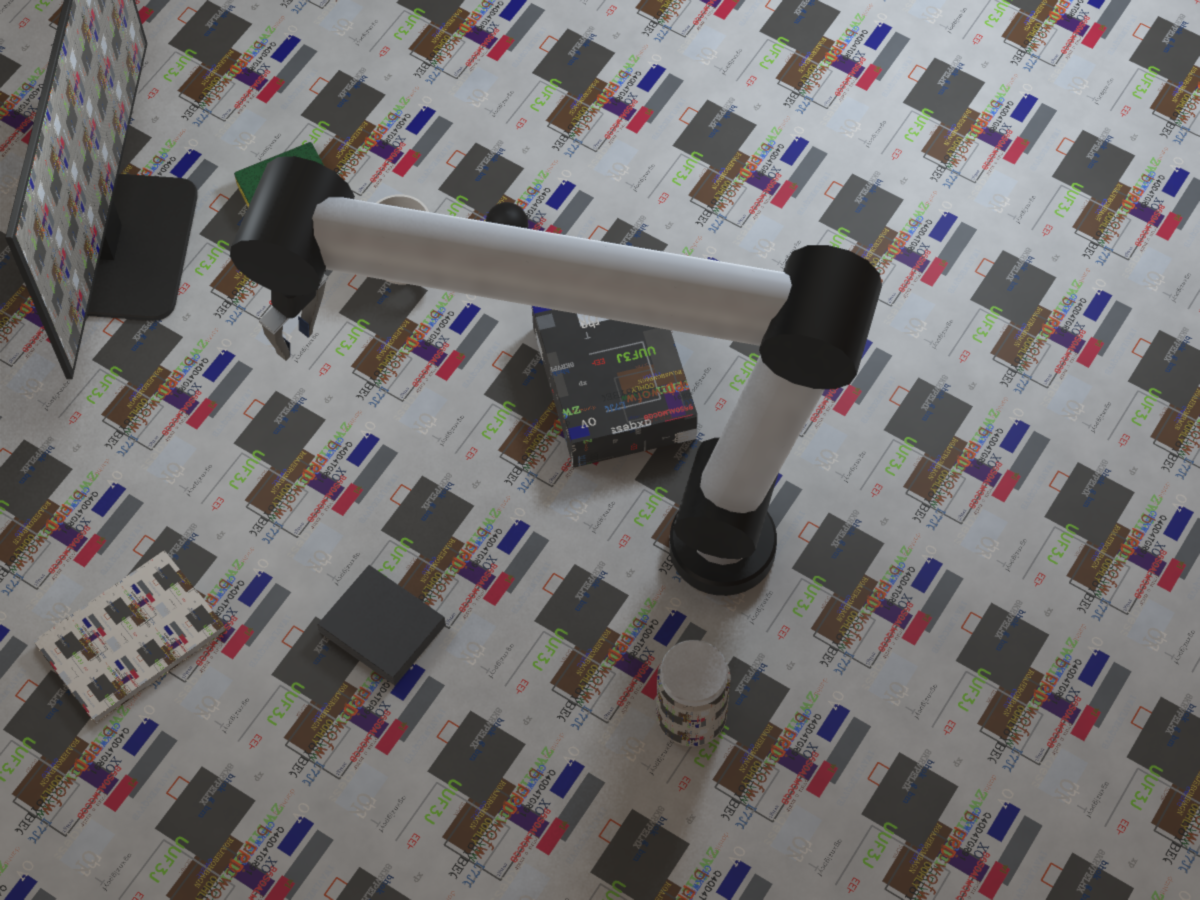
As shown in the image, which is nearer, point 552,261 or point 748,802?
point 552,261

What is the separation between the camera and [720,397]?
297.8 cm

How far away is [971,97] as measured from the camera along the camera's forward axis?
319.2 centimetres

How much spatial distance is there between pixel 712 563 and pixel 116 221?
917 mm

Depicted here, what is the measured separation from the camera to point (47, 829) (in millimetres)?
2721

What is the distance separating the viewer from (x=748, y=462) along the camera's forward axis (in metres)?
2.581

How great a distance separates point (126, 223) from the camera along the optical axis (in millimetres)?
3100

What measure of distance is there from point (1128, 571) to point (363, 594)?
931mm

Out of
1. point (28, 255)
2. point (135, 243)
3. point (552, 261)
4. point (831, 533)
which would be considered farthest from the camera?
point (135, 243)

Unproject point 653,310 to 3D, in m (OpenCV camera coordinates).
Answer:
(0.054, -0.140, 2.350)

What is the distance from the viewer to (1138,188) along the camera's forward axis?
3119 millimetres

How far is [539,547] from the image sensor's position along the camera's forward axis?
288.3 cm

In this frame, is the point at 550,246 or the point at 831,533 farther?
the point at 831,533

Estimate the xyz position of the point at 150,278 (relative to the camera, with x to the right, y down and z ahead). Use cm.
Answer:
(-58.7, -22.4, 306.0)

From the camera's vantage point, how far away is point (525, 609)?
9.331ft

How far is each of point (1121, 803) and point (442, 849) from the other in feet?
2.590

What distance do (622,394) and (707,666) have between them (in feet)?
1.355

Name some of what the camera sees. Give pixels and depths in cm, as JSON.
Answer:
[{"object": "box", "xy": [381, 624], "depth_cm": 280.9}, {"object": "monitor", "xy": [81, 195], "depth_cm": 286.4}]
